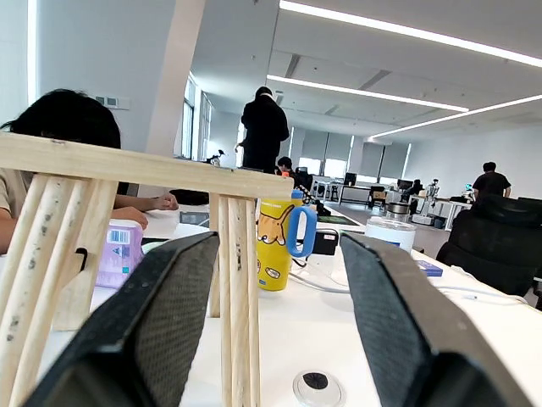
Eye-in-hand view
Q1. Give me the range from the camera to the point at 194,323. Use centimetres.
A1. It's about 7.9 cm away.

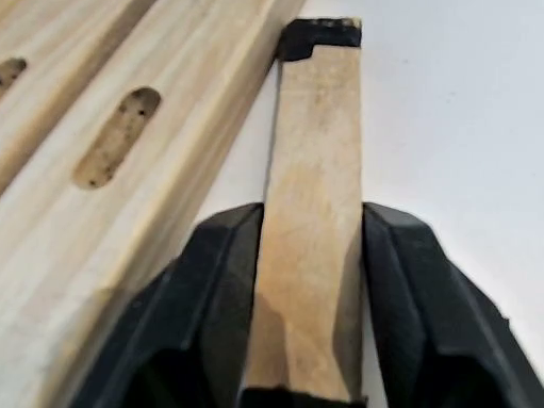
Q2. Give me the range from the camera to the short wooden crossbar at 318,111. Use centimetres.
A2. It's about 10.4 cm away.

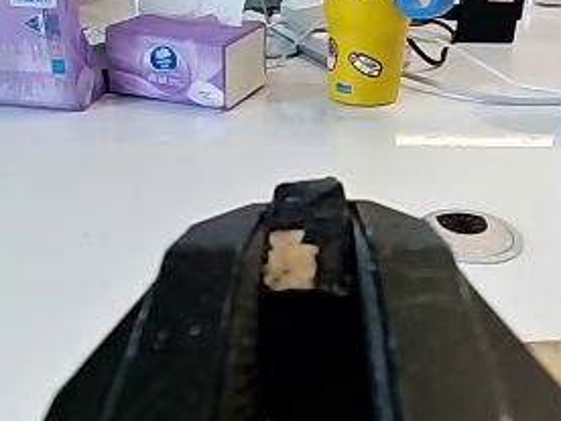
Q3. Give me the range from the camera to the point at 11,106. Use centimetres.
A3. It's about 53.8 cm away.

